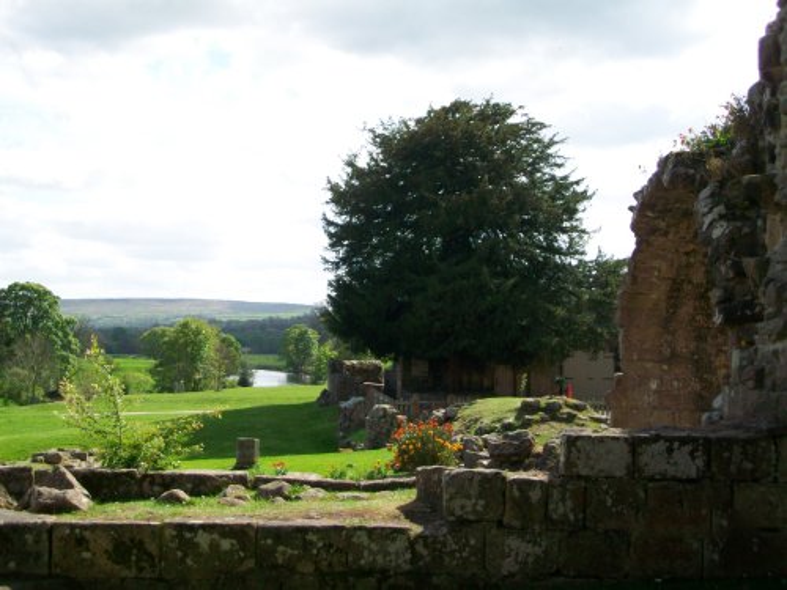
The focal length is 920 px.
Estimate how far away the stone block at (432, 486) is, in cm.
712.1
